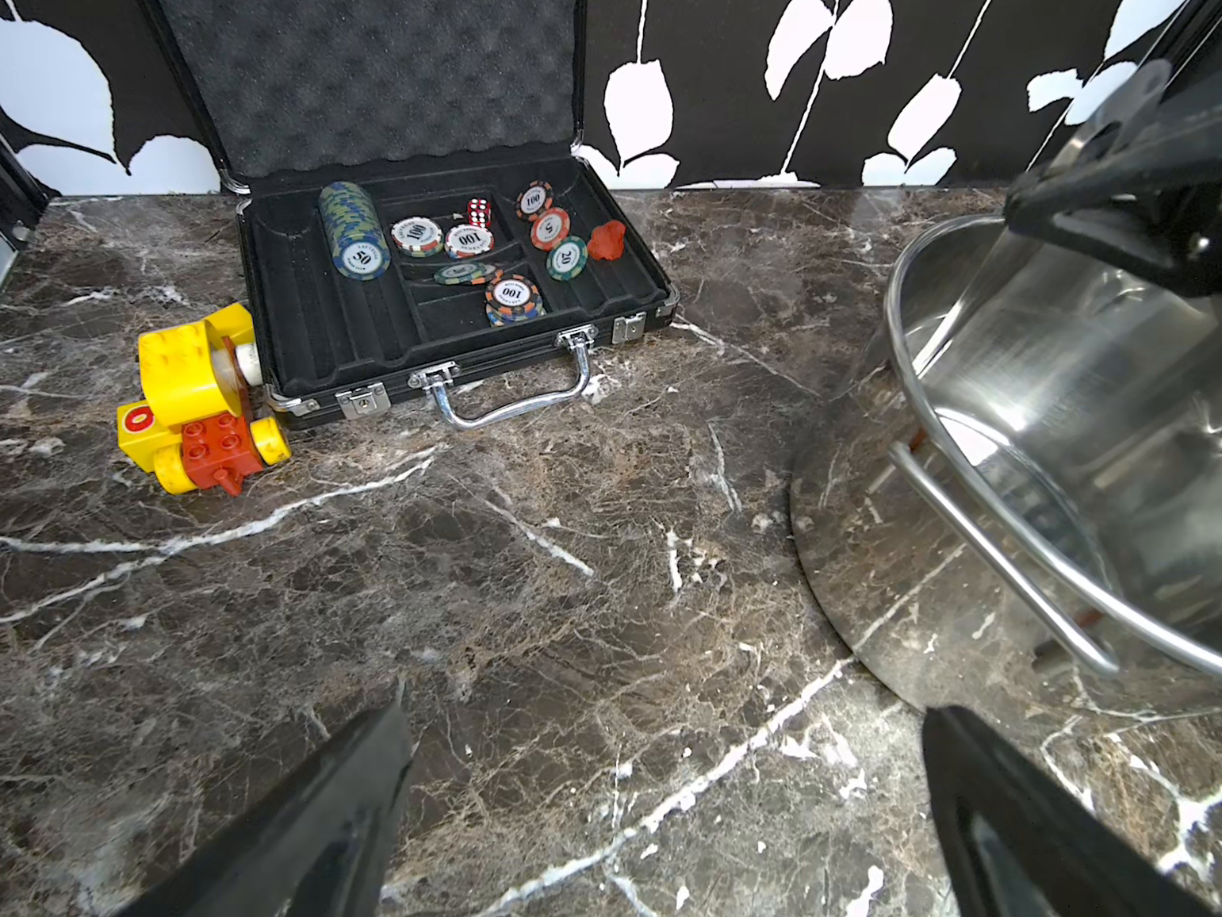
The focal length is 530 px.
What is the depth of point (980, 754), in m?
0.079
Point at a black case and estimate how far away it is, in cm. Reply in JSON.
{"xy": [329, 62], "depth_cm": 39.2}
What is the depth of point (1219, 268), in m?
0.200
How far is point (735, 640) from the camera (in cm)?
32.7
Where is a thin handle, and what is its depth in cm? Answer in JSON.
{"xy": [1069, 634], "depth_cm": 17.2}
